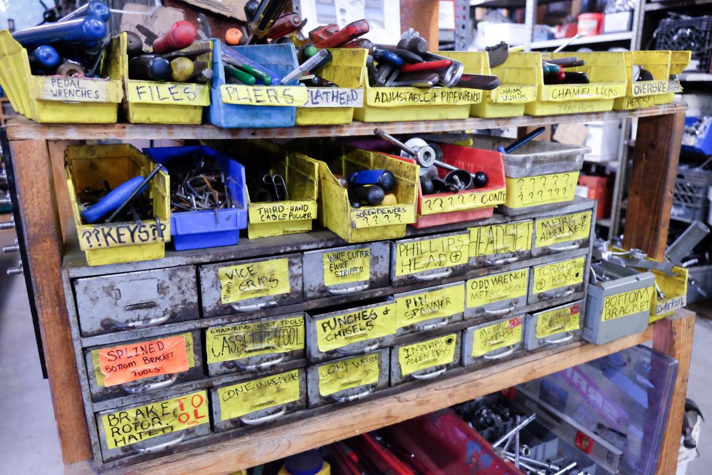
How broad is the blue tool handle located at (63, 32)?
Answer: 2.5 centimetres
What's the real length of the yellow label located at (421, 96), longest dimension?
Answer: 16.8 centimetres
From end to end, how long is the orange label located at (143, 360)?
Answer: 11.6 centimetres
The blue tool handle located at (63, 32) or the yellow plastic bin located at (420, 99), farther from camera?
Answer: The yellow plastic bin
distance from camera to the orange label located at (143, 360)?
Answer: 100.1 centimetres
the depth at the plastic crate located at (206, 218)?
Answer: 100.7 centimetres
